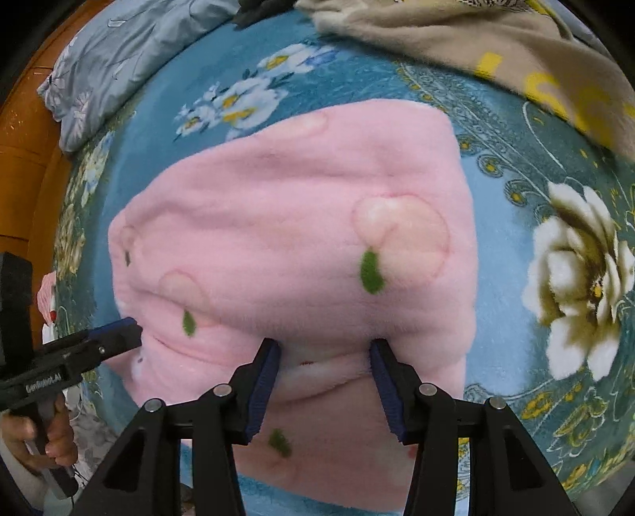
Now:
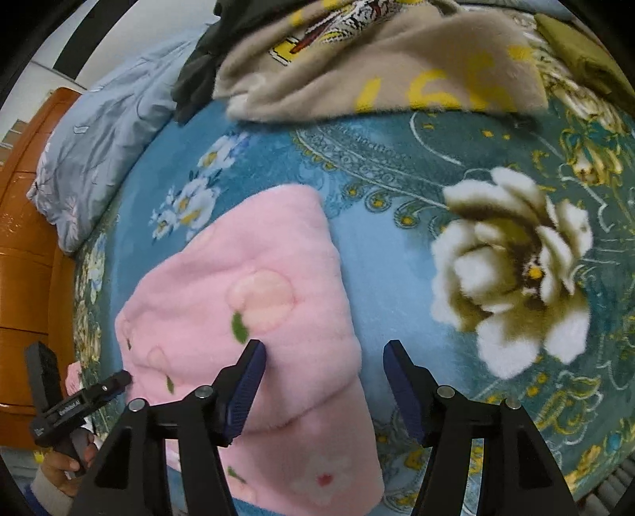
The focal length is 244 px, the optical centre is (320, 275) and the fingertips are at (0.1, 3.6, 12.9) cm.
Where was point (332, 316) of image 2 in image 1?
[474, 279]
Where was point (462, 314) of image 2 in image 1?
[545, 307]
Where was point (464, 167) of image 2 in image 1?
[565, 172]
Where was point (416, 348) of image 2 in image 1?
[500, 328]
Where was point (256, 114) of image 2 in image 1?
[359, 30]
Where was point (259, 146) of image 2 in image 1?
[350, 63]
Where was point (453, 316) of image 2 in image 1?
[537, 306]
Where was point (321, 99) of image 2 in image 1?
[438, 45]
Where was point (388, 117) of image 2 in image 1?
[503, 93]
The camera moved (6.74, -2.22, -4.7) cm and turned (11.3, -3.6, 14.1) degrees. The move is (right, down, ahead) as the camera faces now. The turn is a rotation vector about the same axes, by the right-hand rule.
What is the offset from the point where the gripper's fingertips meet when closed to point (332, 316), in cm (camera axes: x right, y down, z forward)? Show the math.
Match in image 1: (474, 279)
Lens distortion: too large to triangulate
Depth by eye ≈ 14.0 cm
Right of the camera = (x - centre x) × depth / focal length = (332 - 320) × 14.0 / 244 = 0.7 cm
Down from the camera = (y - centre y) × depth / focal length = (316 - 275) × 14.0 / 244 = 2.4 cm
From the fingertips = (right, down, depth) - fingertips = (0.7, 2.4, 14.0) - (0.1, 3.6, 12.9) = (0.6, -1.2, 1.1) cm
Between the fingers? maybe
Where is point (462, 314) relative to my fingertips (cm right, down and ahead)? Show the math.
Match in image 1: (545, 307)
Lens distortion: too large to triangulate
Depth by eye ≈ 14.0 cm
Right of the camera ≈ 9.4 cm
Down from the camera ≈ 2.6 cm
From the fingertips = (right, down, depth) - fingertips = (9.4, 2.6, 14.0) - (0.1, 3.6, 12.9) = (9.3, -1.0, 1.1) cm
Between the fingers? no
